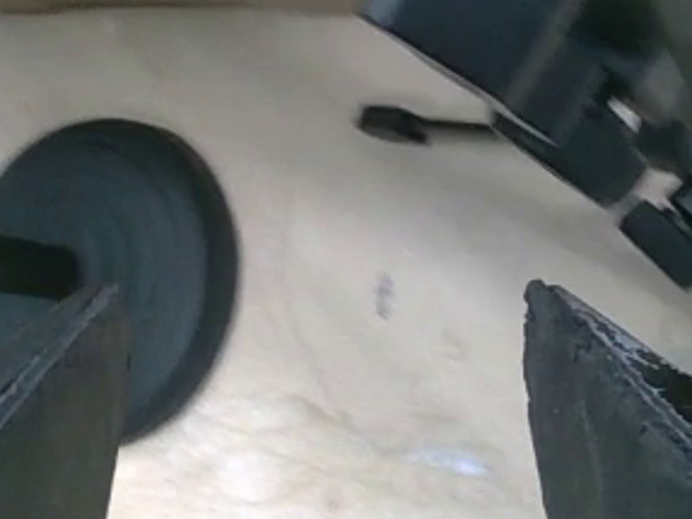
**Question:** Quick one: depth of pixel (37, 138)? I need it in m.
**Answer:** 0.357

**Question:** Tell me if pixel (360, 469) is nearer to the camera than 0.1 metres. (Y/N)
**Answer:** N

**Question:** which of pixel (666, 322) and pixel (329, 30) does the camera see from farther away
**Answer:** pixel (329, 30)

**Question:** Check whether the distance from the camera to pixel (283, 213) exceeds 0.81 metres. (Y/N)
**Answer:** N

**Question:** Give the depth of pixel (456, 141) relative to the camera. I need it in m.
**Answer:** 0.305

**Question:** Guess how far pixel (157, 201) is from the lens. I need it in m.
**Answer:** 0.334

